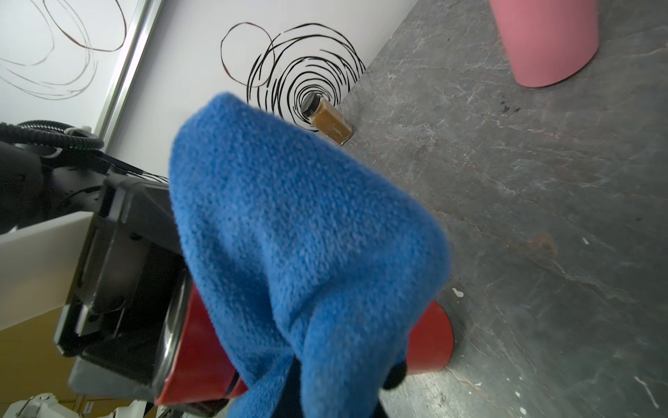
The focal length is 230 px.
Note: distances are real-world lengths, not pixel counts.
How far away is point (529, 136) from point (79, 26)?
74.3cm

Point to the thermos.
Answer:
(195,354)

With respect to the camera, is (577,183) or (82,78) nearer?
(577,183)

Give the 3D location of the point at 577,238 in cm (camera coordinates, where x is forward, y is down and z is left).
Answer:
(18.9, 2.3, -20.4)

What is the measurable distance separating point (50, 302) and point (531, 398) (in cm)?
31.5

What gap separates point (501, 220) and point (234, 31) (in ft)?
1.91

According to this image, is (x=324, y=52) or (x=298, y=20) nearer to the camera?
(x=298, y=20)

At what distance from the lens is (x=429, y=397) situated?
224 mm

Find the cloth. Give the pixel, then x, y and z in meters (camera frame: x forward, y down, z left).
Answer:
[288, 235], at (0.057, 0.006, 0.009)

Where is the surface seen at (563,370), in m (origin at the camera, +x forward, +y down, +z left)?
(0.170, 0.110, -0.173)

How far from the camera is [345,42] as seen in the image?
1.834ft

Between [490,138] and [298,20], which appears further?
[298,20]

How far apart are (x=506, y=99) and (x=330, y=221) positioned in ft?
1.07

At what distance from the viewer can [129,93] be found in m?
0.51

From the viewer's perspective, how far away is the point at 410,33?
0.46 meters

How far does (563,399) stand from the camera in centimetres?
16.6

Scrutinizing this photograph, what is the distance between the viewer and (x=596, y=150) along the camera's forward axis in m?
0.20

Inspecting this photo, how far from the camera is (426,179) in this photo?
31.4 cm

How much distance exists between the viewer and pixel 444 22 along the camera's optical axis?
15.73 inches
